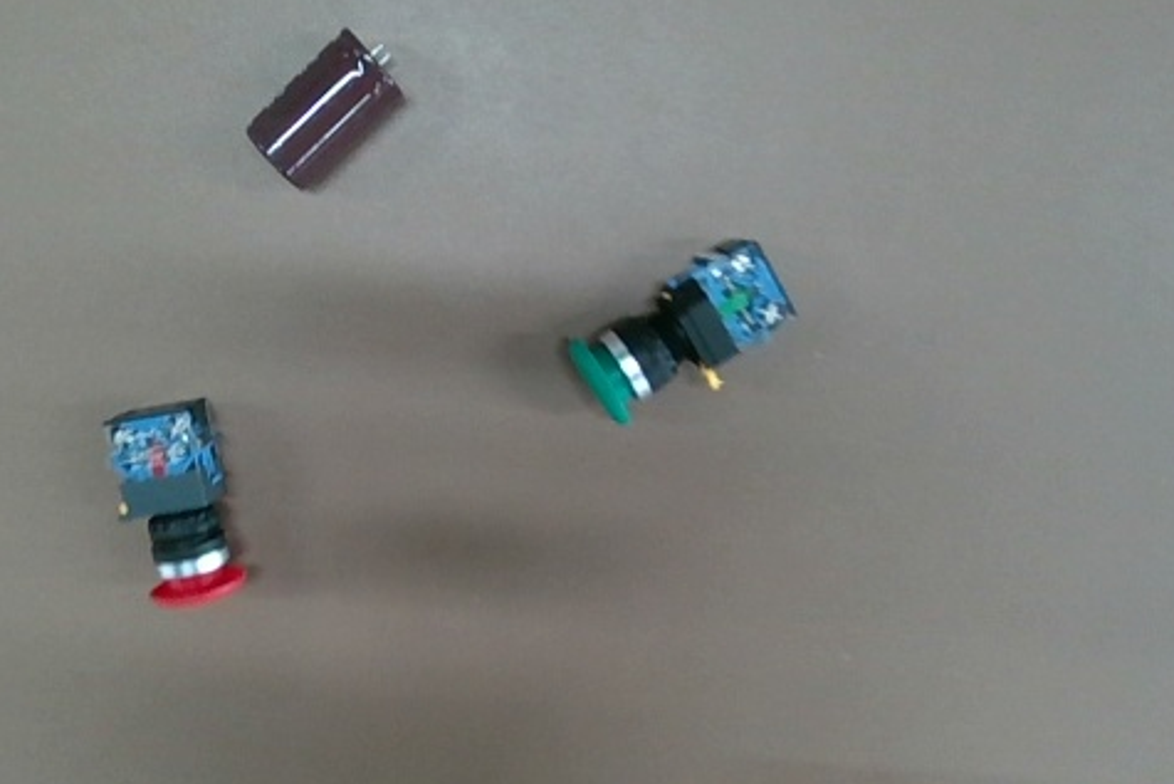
Q: If you cut out the green button @ column 680, row 332 and the red button @ column 169, row 508 and pasted them in a row reversing their left-to-right order, which would be leftmost, the green button @ column 680, row 332 or the red button @ column 169, row 508?
A: the green button
Q: Suppose the small dark cylinder @ column 327, row 105 and the green button @ column 680, row 332 switched positions. On which side of the green button @ column 680, row 332 would the small dark cylinder @ column 327, row 105 then be, right or left?
A: right
